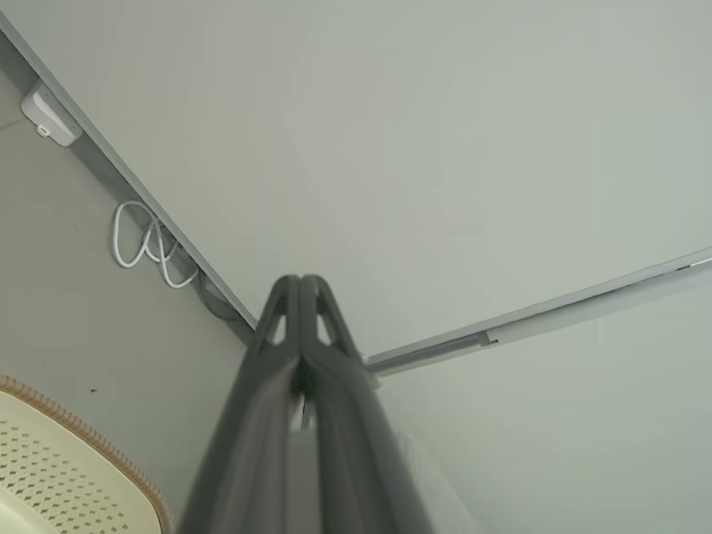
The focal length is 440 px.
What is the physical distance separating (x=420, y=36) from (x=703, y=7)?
363mm

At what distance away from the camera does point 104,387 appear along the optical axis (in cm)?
59.6

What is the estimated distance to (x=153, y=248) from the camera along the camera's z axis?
0.801m

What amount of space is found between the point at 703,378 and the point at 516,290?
47.9 cm

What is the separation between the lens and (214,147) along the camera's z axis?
0.684 m

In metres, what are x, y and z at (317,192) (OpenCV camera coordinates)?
(-0.065, -0.127, 0.732)

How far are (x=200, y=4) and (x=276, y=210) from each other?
328 mm

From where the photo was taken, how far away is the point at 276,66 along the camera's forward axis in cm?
61.3

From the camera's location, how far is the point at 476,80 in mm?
632

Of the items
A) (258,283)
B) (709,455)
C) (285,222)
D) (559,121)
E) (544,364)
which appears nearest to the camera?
(559,121)

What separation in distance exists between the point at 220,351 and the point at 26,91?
0.583m

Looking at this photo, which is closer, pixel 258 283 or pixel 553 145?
pixel 553 145

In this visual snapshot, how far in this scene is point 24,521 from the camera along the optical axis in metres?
0.425

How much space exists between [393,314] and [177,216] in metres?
0.459

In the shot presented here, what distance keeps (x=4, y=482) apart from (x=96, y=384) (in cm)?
18.8

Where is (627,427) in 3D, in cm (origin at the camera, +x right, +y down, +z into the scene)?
(63.0, 37.5, 106.9)

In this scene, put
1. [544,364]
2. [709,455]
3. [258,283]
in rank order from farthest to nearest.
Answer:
[709,455]
[544,364]
[258,283]

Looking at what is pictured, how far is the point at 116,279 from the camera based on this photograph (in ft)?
2.273

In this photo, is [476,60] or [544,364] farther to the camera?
[544,364]

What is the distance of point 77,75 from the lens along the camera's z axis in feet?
2.010

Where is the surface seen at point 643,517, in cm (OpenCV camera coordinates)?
(82.0, 71.8, 130.4)

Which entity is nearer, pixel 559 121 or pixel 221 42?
pixel 221 42

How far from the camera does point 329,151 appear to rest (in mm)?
690
